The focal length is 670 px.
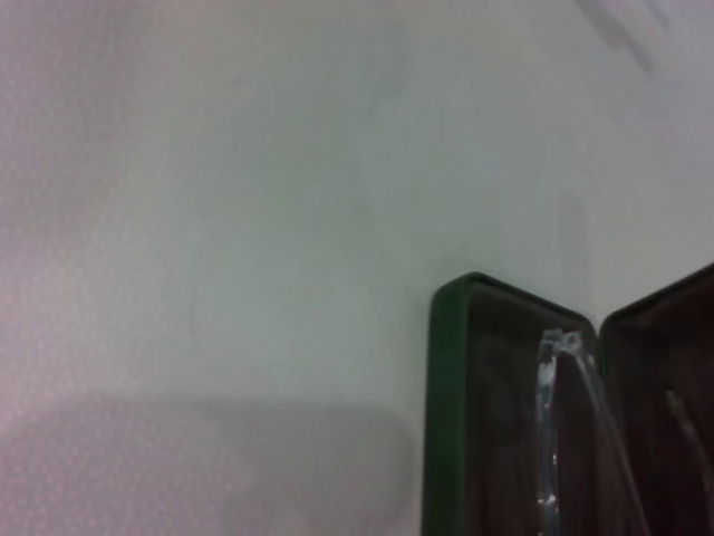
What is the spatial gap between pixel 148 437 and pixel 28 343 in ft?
0.106

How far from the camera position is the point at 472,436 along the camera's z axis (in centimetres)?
20.1

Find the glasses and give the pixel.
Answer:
(549,448)

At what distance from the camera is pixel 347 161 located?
0.218 metres

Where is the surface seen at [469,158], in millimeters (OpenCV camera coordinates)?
(40, -43, 260)

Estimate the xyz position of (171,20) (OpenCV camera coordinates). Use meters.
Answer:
(-0.054, -0.070, 0.192)

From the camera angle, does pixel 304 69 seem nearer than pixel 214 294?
No

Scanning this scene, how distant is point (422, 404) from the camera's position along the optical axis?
0.205 m

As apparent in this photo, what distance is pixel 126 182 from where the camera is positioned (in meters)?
0.168

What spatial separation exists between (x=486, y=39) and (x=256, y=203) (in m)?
0.156

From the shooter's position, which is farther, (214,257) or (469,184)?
(469,184)

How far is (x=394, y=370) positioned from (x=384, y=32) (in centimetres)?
12.7

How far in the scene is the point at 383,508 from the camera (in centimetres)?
18.4

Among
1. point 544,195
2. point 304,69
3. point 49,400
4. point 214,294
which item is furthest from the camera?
point 544,195

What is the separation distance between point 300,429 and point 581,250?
165mm

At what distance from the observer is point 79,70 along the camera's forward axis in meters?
0.169

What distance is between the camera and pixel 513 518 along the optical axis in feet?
0.665

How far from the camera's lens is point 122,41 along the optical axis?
18.0cm
